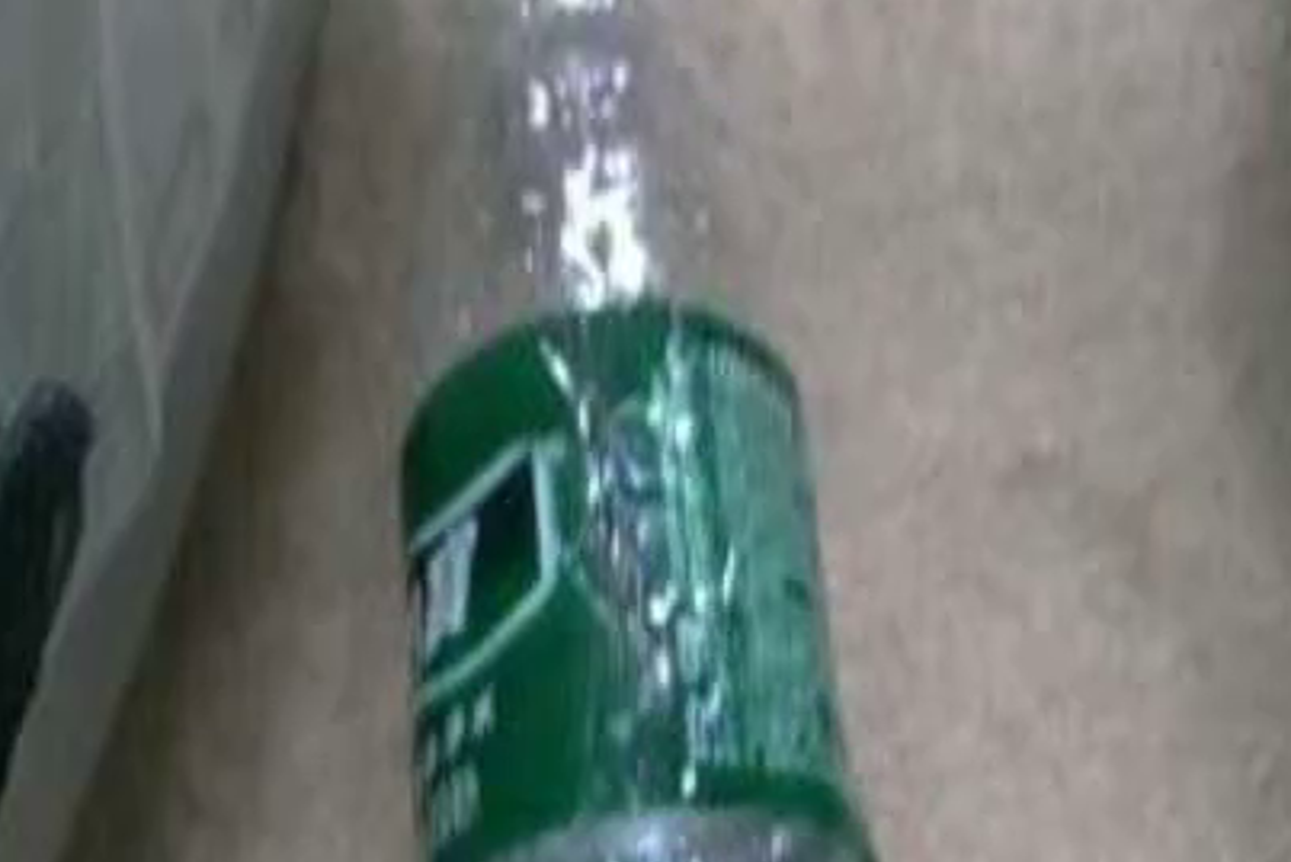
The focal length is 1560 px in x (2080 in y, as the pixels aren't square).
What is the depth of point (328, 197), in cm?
30.1
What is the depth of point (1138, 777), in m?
0.272
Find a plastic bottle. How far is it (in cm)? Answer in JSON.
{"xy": [632, 780], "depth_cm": 20.8}
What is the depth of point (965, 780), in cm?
27.2
